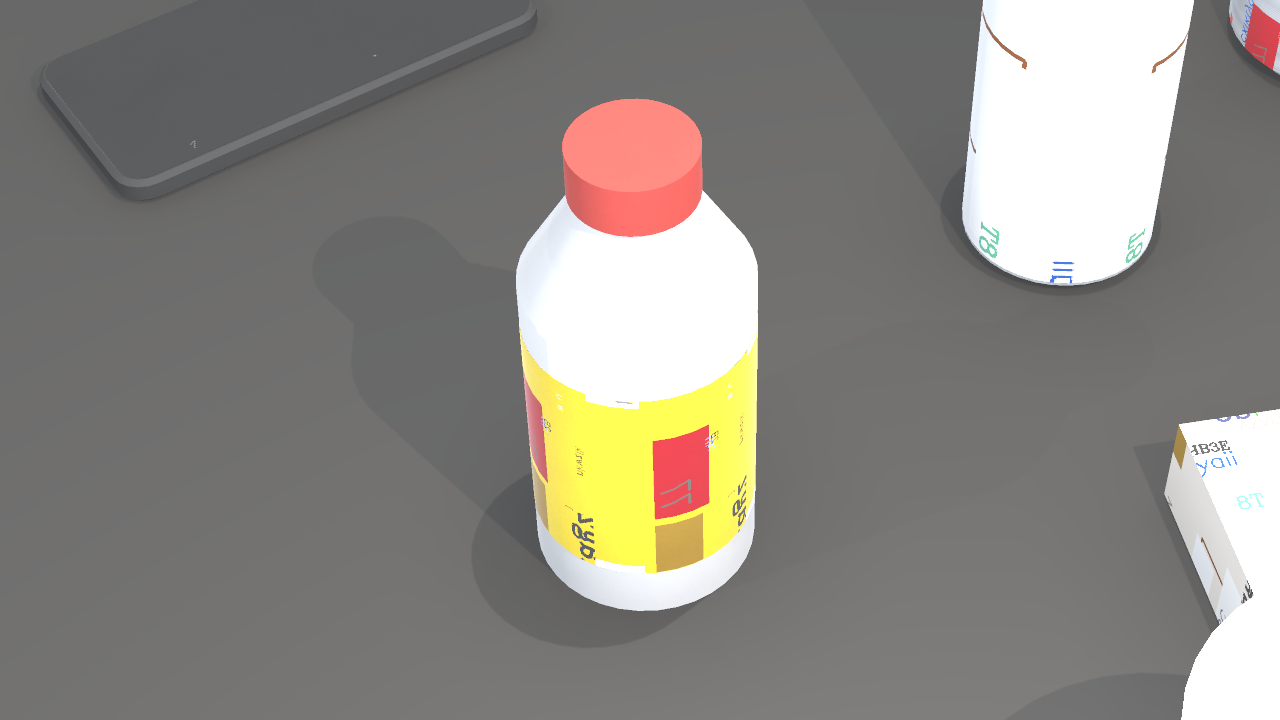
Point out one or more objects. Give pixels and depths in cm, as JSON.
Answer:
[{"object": "bottle", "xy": [640, 366], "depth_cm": 52.4}]

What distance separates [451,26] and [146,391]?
0.161 m

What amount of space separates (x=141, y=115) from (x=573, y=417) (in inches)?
8.97

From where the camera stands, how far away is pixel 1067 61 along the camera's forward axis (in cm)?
59.9

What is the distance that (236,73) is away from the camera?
0.720 m

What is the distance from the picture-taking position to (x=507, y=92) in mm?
723

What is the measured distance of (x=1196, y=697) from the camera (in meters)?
0.440

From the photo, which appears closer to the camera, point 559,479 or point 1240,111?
point 559,479

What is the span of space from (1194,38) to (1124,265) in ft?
0.363

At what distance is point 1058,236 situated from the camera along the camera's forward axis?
64.2cm

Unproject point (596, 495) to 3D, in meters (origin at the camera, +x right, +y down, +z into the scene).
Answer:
(-0.010, 0.032, 0.559)

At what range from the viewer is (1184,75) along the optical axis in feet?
2.364

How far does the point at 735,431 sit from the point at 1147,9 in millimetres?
148

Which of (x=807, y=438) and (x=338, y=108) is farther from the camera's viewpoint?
(x=338, y=108)

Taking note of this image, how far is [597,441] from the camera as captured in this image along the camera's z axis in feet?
1.787

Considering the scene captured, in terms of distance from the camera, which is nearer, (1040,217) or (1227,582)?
(1227,582)

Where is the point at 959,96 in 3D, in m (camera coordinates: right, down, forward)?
(0.096, -0.079, 0.717)

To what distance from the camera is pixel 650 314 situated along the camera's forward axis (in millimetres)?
520
